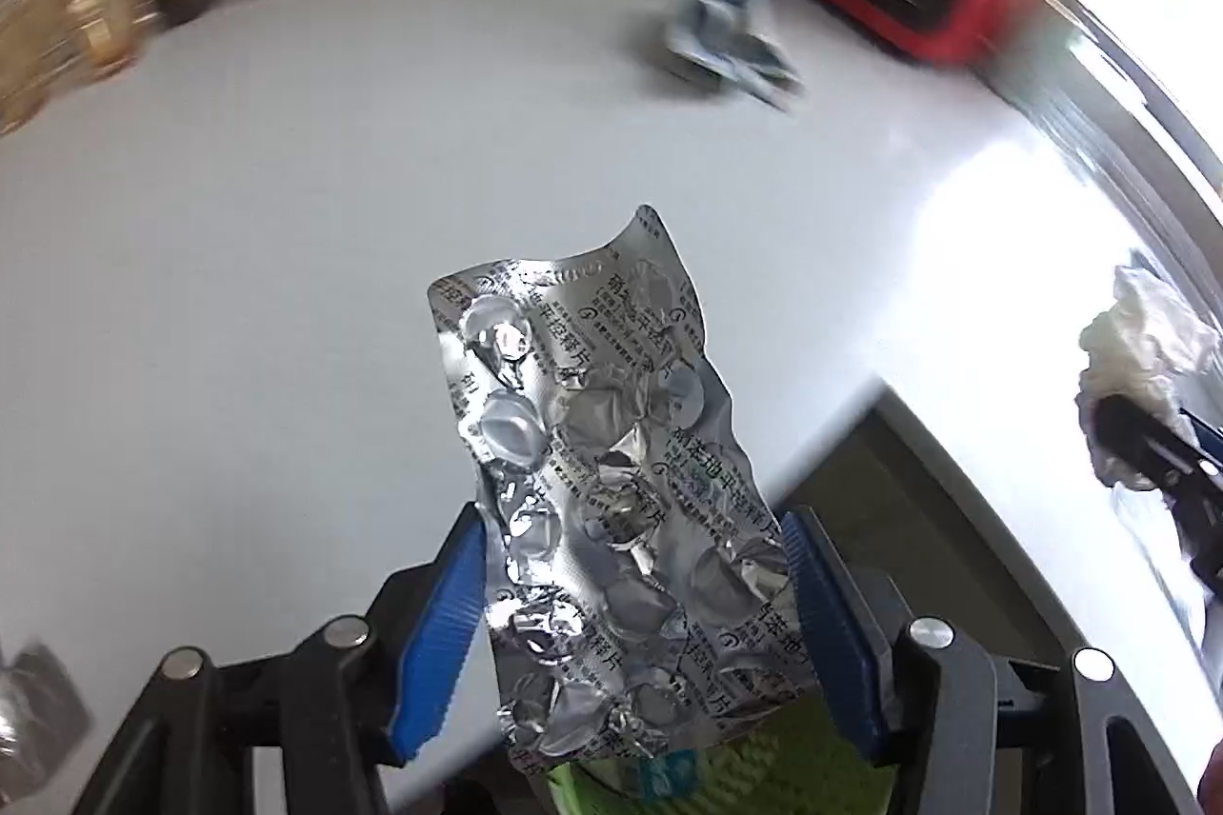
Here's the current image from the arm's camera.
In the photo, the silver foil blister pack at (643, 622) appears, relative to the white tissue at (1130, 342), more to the left.
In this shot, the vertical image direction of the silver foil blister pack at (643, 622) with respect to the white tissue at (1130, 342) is down.
